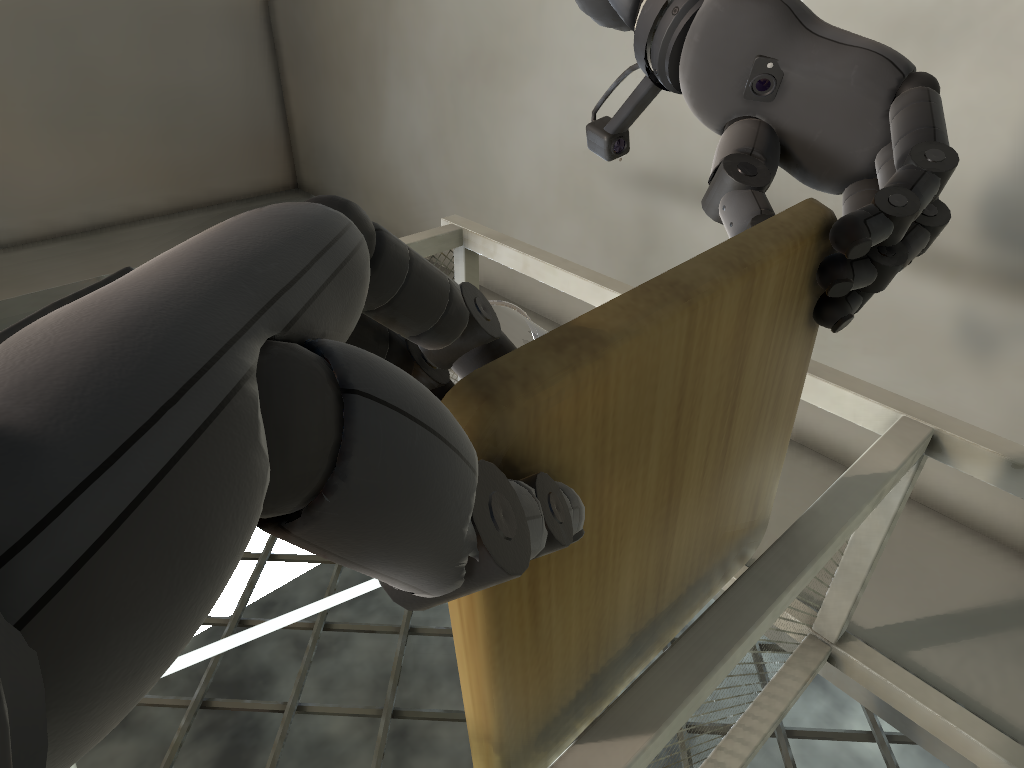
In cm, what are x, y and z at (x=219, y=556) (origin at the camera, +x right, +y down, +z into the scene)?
(-3.1, 1.8, 6.9)

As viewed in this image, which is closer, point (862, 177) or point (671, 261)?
point (862, 177)

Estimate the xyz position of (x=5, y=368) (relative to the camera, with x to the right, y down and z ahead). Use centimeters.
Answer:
(-5.1, -0.2, 6.5)

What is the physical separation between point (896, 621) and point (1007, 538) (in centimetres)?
18.1

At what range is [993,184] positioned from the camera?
55.5cm

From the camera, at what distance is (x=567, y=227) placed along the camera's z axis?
94.5 centimetres

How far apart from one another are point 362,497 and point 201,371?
0.028 metres

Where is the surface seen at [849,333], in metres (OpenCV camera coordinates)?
(0.361, -0.054, 0.694)

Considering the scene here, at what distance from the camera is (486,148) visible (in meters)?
1.011

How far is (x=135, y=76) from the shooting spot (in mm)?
1241

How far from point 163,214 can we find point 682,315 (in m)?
1.461

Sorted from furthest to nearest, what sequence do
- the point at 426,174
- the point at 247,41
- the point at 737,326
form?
the point at 247,41
the point at 426,174
the point at 737,326

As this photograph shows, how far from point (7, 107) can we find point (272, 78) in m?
0.489

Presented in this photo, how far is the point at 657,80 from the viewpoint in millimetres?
343

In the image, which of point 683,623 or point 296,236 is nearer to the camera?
point 296,236

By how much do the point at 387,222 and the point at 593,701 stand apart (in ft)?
3.840

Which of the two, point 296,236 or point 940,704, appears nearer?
point 296,236

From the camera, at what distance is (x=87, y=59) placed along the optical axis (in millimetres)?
1181

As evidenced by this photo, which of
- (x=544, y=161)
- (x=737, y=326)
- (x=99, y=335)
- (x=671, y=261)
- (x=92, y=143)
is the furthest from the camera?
(x=92, y=143)

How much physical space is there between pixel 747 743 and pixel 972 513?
1.290ft

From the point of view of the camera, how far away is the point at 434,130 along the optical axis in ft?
3.578

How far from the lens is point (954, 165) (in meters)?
0.236

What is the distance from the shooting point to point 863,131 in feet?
0.919
